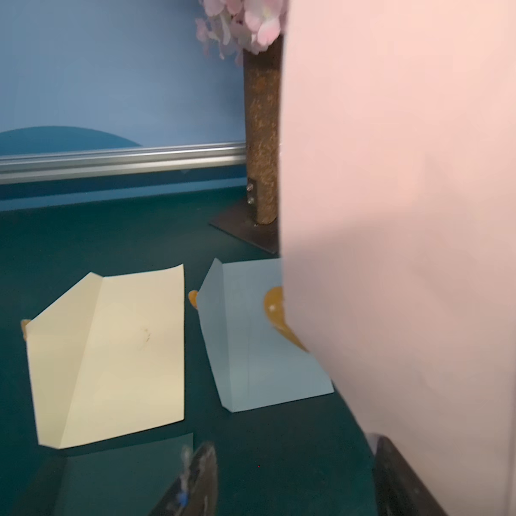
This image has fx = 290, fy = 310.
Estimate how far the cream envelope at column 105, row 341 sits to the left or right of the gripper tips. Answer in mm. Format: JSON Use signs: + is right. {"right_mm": -222}
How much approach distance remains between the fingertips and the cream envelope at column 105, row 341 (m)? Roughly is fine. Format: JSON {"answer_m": 0.21}
